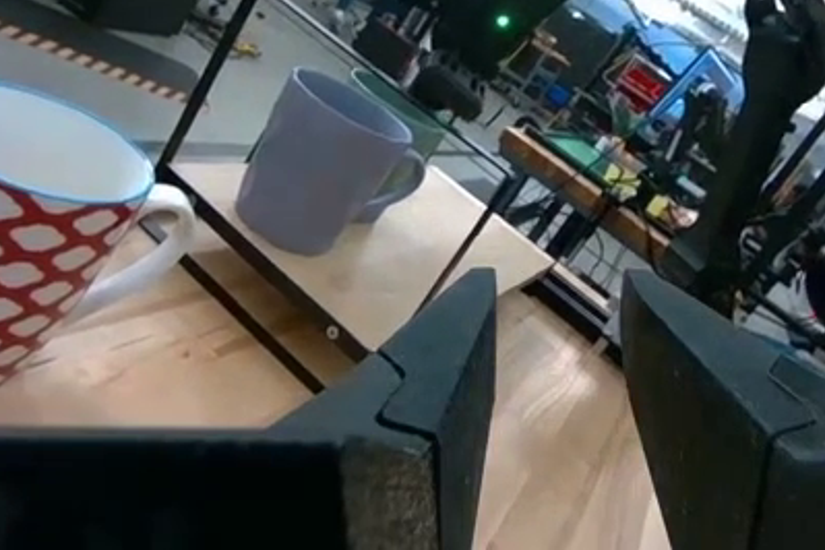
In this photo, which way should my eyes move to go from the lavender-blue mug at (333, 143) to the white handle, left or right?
left
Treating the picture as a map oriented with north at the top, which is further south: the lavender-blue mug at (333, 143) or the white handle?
the white handle
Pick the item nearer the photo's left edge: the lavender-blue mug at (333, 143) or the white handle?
the white handle
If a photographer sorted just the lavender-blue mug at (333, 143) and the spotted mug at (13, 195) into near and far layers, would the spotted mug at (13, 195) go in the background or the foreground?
the foreground
